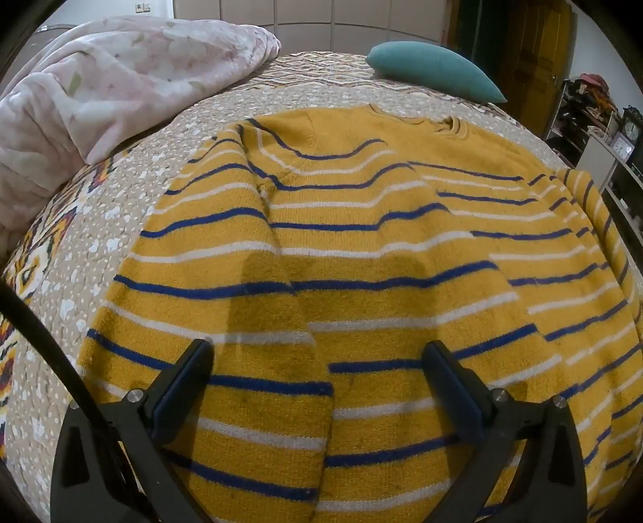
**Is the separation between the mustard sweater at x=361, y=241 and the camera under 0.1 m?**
No

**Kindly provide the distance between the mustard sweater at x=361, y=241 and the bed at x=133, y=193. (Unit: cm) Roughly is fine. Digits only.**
22

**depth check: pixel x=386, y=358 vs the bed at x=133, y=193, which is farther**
bed at x=133, y=193

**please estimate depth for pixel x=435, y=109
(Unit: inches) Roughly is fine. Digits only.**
14

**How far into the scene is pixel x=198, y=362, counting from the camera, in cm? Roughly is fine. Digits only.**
8

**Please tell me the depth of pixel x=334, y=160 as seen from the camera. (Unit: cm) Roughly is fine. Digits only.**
19

